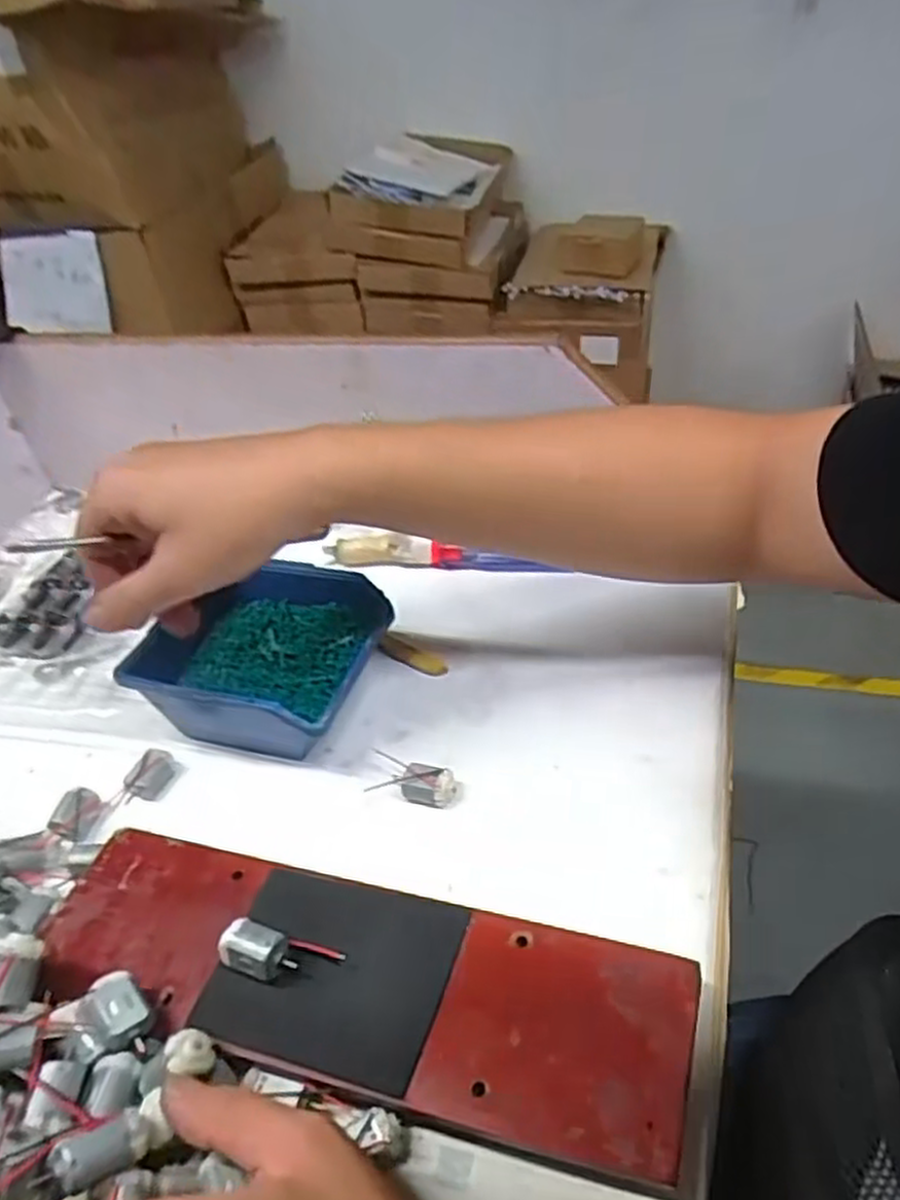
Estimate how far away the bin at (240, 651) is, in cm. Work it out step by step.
Edges: (325, 568), (193, 740)
Actual span ≈ 12.9 cm
Apparent span = √((325 − 193)² + (740 − 568)²) = 217 px
Focal length ≈ 780 px
Depth = focal length × actual span ÷ apparent span = 780 × 12.9 ÷ 217 = 46.4 cm
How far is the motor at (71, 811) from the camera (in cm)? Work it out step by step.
Edges: (91, 790), (61, 838)
Actual span ≈ 3.1 cm
Apparent span = √((91 − 61)² + (838 − 790)²) = 57 px
Depth = focal length × actual span ÷ apparent span = 780 × 3.1 ÷ 57 = 42.4 cm
